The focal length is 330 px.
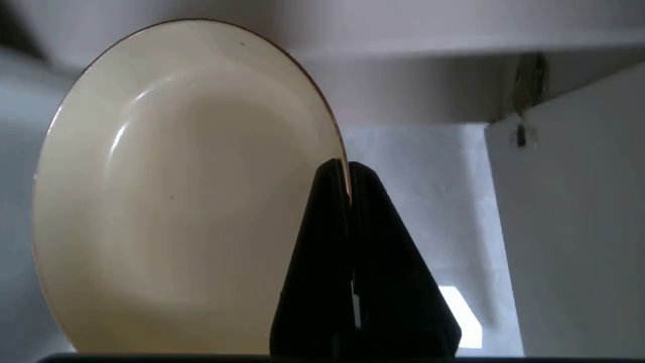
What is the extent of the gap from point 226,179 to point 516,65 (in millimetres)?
392

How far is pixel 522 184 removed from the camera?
0.407 meters

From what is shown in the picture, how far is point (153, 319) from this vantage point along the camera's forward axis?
0.151 metres

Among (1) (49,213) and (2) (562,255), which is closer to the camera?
(1) (49,213)

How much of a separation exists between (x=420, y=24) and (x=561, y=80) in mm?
173

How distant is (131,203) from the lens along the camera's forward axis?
161 mm

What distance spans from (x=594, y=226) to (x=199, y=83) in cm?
33.5

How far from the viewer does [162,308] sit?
6.05 inches

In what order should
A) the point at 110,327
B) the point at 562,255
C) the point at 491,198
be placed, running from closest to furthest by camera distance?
1. the point at 110,327
2. the point at 562,255
3. the point at 491,198

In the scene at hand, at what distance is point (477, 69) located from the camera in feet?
1.568

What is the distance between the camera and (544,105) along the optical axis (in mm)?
333

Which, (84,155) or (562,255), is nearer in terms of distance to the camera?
(84,155)

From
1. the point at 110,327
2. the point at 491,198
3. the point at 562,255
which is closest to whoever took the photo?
the point at 110,327

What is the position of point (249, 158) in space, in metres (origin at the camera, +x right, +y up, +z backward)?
(-0.033, 0.011, -0.152)

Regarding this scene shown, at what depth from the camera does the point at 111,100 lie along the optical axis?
15.4cm

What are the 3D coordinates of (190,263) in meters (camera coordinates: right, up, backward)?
(-0.062, -0.039, -0.157)

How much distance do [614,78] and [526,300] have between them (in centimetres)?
32.4

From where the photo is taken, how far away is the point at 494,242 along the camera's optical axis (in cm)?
59.8

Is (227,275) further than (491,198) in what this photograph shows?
No

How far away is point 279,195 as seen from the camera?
0.150m

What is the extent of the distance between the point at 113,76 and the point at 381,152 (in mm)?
512

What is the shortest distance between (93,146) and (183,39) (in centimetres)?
7.0

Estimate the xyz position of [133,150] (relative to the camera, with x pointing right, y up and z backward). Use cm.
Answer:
(-9.2, 1.5, -16.1)
